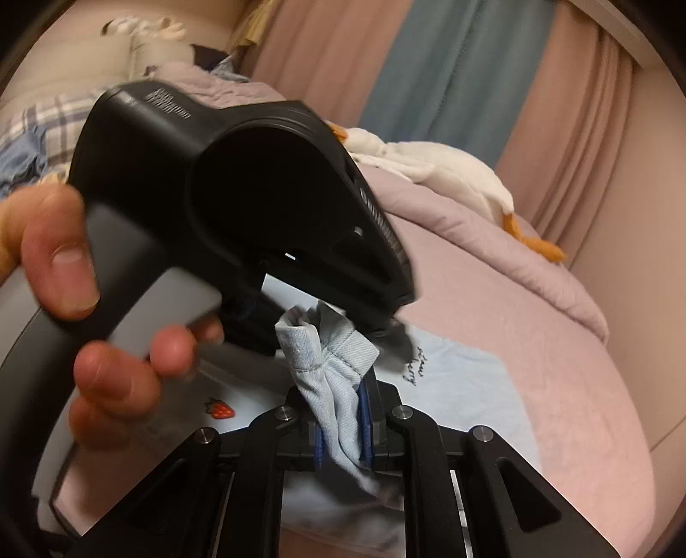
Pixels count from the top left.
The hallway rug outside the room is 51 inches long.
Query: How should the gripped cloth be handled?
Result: Hold it firmly, without yanking.
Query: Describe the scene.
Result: A hand holds a black and grey device in a bedroom, while black gripper jaws pinch a piece of light blue fabric. Behind them is a bed with pink bedding and a white plush toy with orange parts. Pink and blue curtains hang in the background.
Query: Tell which is farther away: the white goose plush @ (x=450, y=171) or the point @ (x=493, y=240). Answer in a sentence.
Result: The white goose plush sits farther back.
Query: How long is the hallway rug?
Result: 51 inches
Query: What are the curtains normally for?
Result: Covering a window and blocking light.
